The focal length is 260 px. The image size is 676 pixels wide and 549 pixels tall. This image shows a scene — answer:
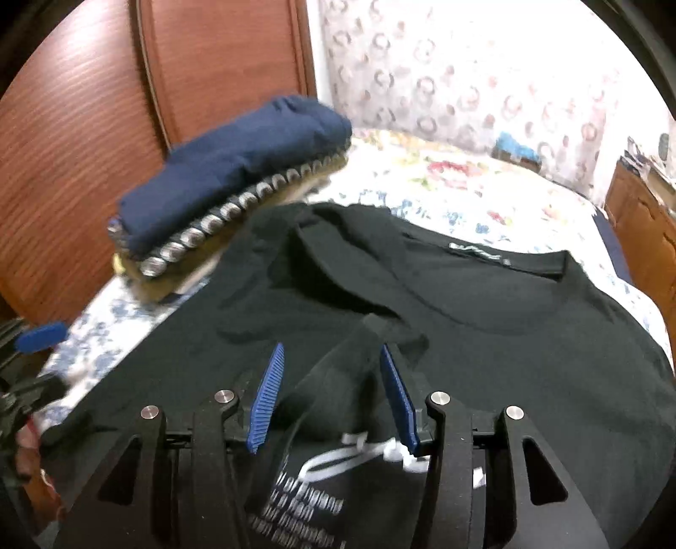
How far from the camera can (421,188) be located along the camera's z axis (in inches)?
32.13

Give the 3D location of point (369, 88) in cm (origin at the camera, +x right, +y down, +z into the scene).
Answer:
(29.0, -144.3, 154.9)

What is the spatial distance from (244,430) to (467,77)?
200.6 cm

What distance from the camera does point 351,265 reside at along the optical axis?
20.2cm

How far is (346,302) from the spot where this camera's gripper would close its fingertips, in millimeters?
53

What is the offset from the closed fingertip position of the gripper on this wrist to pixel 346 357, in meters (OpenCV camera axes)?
(0.007, 0.004, 0.003)

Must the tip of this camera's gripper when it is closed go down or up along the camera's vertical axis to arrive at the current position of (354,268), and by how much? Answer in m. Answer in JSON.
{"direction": "up", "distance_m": 0.046}

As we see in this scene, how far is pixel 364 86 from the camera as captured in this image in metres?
1.551

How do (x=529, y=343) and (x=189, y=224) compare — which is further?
(x=189, y=224)

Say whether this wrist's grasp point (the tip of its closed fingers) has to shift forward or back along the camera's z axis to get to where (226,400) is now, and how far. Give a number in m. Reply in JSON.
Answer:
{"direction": "back", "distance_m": 0.058}

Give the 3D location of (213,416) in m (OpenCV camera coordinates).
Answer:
(-0.034, 0.040, 0.063)

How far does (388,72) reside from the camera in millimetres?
1390

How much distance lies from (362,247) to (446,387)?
0.130m

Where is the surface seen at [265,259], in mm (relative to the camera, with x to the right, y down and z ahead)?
(-50, -17, 197)

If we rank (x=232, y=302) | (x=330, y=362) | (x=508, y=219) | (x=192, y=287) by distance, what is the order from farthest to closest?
(x=508, y=219)
(x=192, y=287)
(x=232, y=302)
(x=330, y=362)

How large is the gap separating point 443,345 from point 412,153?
1.114m

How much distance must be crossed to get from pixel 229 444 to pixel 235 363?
0.329 ft

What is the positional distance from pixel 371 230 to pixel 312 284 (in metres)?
0.074

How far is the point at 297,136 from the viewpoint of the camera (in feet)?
0.674

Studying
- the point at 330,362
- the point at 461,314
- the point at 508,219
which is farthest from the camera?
the point at 508,219

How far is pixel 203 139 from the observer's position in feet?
0.801

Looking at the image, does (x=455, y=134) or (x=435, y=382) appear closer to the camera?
(x=435, y=382)

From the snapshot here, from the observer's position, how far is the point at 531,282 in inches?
6.94

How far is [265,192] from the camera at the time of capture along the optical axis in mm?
215

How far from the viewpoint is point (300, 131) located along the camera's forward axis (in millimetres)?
209

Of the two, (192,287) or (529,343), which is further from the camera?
(192,287)

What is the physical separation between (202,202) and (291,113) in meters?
0.159
